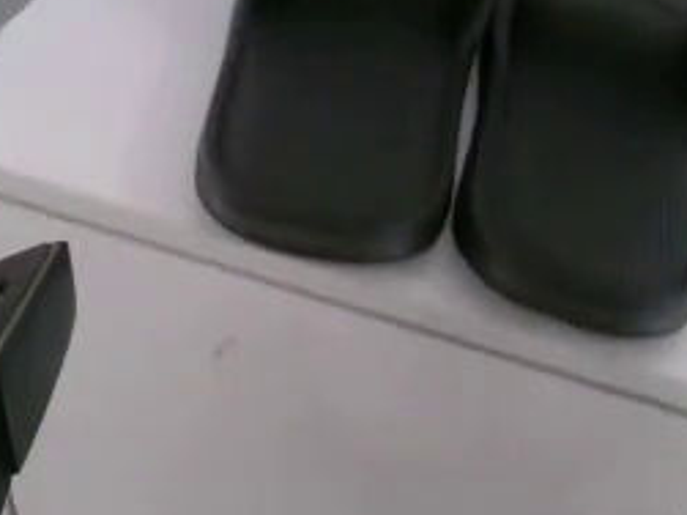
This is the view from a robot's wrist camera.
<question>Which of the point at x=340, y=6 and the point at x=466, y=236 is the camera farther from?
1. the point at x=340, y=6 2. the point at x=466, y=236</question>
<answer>1. the point at x=340, y=6</answer>
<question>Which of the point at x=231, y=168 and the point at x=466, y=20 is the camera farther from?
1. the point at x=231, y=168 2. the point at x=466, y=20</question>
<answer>2. the point at x=466, y=20</answer>
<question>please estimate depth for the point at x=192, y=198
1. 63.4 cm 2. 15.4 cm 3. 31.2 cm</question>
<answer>3. 31.2 cm</answer>
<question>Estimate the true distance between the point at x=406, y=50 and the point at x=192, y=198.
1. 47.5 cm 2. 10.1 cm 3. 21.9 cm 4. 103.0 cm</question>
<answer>2. 10.1 cm</answer>
